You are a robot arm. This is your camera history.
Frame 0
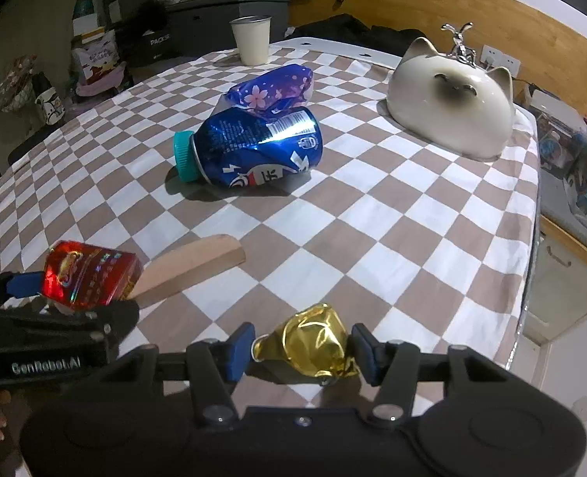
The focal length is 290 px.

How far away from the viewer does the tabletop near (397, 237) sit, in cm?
Approximately 21.3 cm.

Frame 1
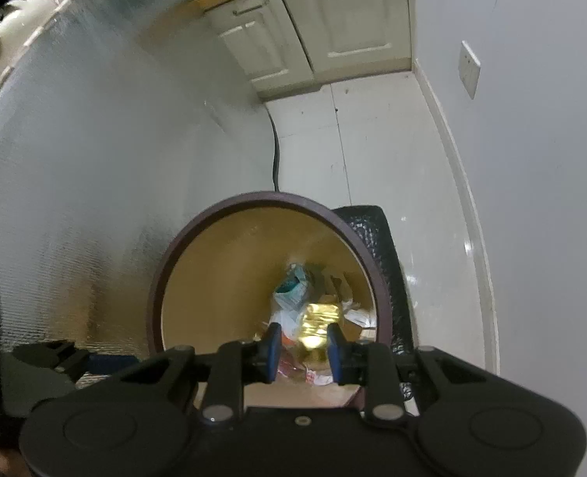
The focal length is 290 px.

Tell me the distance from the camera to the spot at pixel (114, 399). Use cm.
Close to 5.1 cm.

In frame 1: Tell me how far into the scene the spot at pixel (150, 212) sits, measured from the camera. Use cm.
Around 38.4 cm.

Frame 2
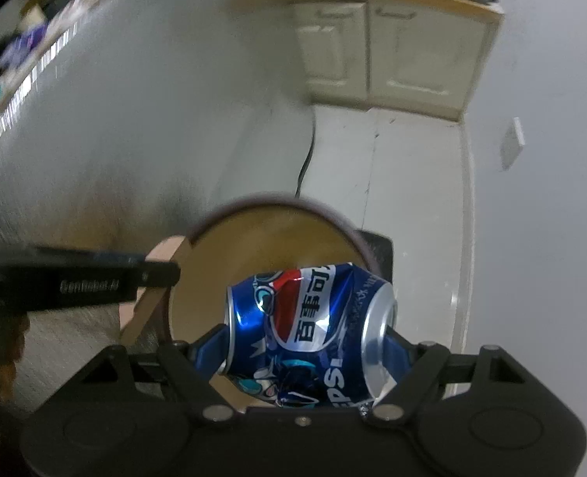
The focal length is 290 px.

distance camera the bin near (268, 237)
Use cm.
The depth is 38.9 cm.

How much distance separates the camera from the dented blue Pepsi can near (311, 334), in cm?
The depth is 11.3 cm.

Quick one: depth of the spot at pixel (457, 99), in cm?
Somewhere near 79.5 cm.

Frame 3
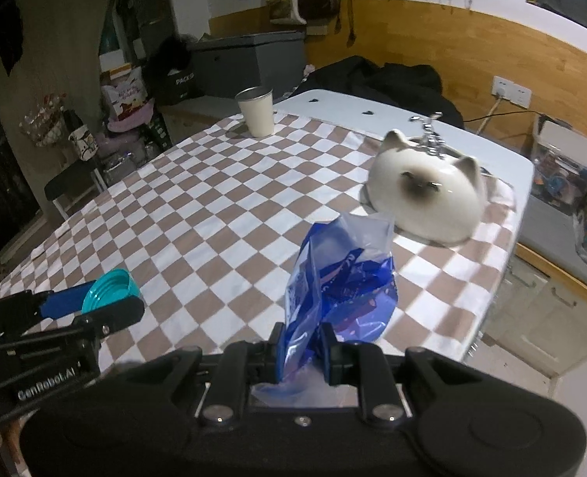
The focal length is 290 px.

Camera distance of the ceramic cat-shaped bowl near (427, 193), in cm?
About 32.0 cm from the camera.

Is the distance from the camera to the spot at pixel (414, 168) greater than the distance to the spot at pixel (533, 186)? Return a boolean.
false

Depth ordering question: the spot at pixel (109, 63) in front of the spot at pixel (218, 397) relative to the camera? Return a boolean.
false

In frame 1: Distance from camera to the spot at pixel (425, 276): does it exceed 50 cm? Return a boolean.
true

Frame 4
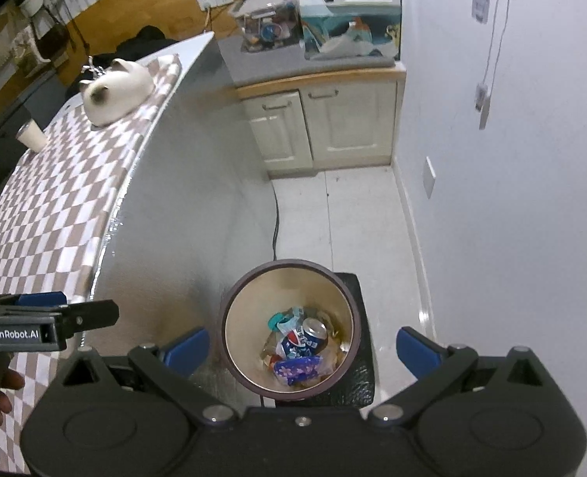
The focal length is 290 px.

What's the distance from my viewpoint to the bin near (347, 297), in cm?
I'd estimate 47.8 cm.

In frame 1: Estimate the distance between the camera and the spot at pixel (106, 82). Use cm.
Roughly 30.2 cm.

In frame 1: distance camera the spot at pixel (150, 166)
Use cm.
Somewhere near 39.1 cm.

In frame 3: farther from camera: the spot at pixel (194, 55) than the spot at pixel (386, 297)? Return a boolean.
true

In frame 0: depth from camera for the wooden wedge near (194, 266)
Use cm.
Its depth is about 18.6 cm.

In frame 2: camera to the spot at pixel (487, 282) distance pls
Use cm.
55.8 cm from the camera.

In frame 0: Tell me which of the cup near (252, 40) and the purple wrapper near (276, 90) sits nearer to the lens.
That's the purple wrapper.

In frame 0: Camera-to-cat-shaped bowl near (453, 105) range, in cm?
It's 26.5 cm away.

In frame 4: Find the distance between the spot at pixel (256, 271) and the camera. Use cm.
The camera is 52.5 cm from the spot at pixel (256, 271).

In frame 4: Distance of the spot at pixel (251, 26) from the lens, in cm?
The camera is 88.2 cm from the spot at pixel (251, 26).

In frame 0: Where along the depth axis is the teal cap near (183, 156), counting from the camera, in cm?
Close to 23.2 cm.

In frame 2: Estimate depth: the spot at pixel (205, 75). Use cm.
Looks like 38.5 cm.

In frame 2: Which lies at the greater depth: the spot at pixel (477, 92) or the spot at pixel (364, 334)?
Looks like the spot at pixel (477, 92).

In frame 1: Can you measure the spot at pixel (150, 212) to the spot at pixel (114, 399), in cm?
Best guess: 38.0 cm.

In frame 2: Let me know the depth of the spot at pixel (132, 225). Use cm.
Maybe 32.0 cm.

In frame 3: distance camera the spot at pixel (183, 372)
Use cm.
Estimated at 7.0 cm.

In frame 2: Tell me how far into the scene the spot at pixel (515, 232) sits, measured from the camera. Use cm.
44.8 cm.

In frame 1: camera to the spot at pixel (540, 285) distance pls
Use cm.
Its depth is about 34.0 cm.

